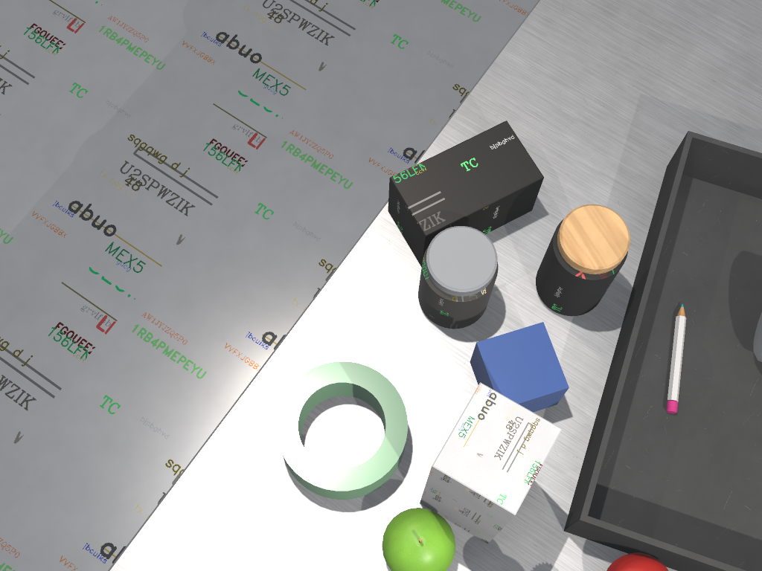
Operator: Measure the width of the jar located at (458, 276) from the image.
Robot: 6.4 centimetres.
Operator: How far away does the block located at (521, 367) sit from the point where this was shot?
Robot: 92.2 centimetres.
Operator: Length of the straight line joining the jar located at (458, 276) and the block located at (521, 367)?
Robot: 9.8 centimetres.
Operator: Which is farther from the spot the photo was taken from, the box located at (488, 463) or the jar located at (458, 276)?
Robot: The jar.
